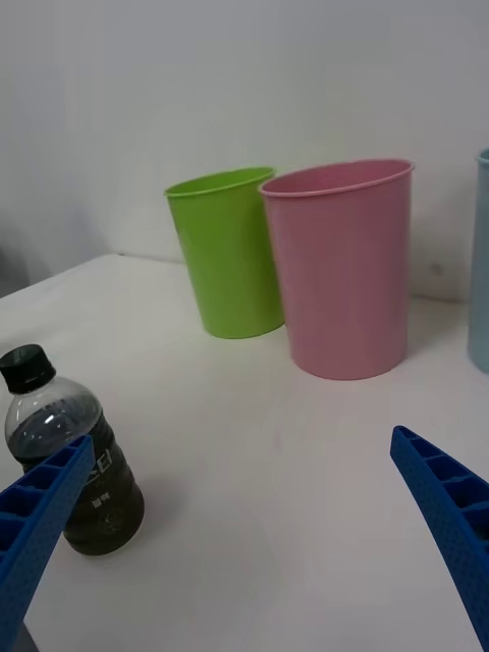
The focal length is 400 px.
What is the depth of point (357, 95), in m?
0.540
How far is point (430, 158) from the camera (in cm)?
51.7
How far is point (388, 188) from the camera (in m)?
0.367
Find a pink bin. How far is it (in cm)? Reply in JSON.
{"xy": [340, 252], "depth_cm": 39.3}
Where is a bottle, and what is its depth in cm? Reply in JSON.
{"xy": [43, 413], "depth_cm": 27.6}
